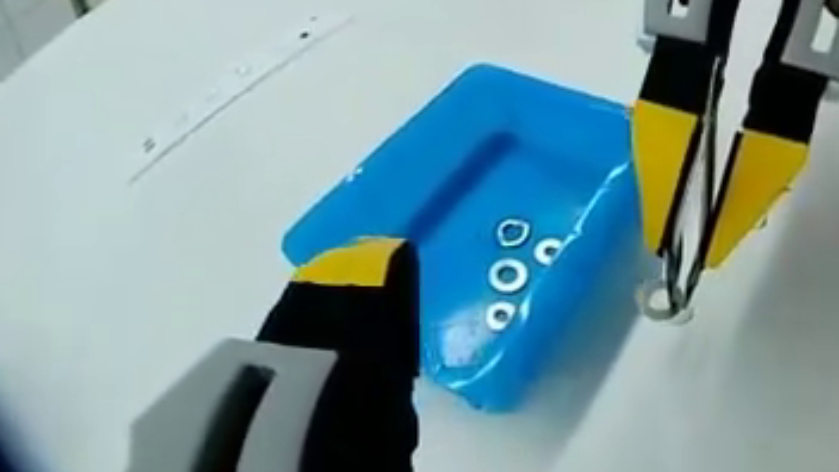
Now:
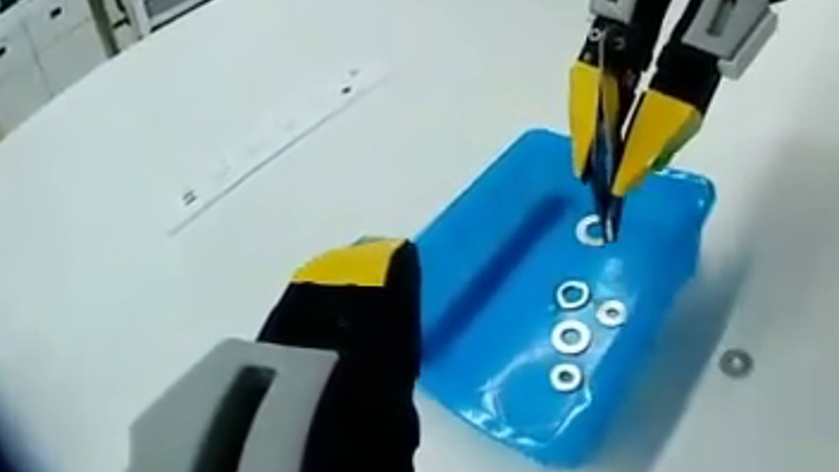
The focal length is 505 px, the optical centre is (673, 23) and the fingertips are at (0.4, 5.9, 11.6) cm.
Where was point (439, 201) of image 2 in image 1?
[378, 136]
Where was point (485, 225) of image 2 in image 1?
[424, 162]
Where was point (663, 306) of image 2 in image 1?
[603, 246]
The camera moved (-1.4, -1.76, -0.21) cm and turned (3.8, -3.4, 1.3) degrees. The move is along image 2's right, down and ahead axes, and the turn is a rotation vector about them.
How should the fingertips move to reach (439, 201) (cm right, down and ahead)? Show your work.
In image 1: (378, 136)
Lens distortion: too large to triangulate
Estimated depth ≈ 30.4 cm
Right of the camera ≈ -16.0 cm
Down from the camera ≈ 12.2 cm
From the fingertips = (right, down, depth) - fingertips = (-16.0, 12.2, 30.4) - (0.4, 5.9, 11.6) = (-16.4, 6.3, 18.8) cm
Would the fingertips close on that exact spot? no
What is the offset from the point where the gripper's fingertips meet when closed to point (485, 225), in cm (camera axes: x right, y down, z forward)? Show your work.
In image 1: (424, 162)
Lens distortion: too large to triangulate
Estimated depth ≈ 25.4 cm
Right of the camera ≈ -10.6 cm
Down from the camera ≈ 11.4 cm
From the fingertips = (right, down, depth) - fingertips = (-10.6, 11.4, 25.4) - (0.4, 5.9, 11.6) = (-11.0, 5.5, 13.8) cm
Would the fingertips close on that exact spot? no
